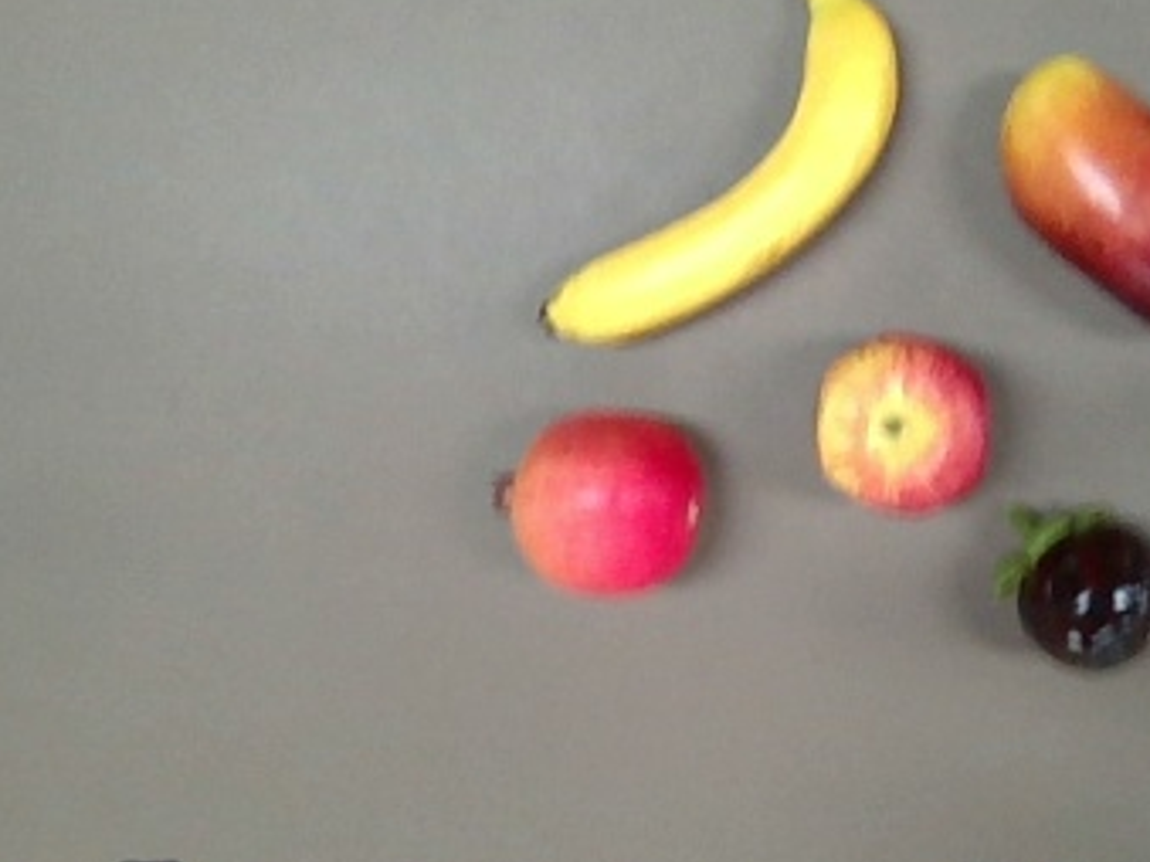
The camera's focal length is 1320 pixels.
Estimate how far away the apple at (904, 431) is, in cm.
49.9
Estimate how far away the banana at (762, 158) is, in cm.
52.1
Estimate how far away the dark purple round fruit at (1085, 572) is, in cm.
51.6
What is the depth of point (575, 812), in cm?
60.4
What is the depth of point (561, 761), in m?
0.602
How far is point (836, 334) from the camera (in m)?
0.557
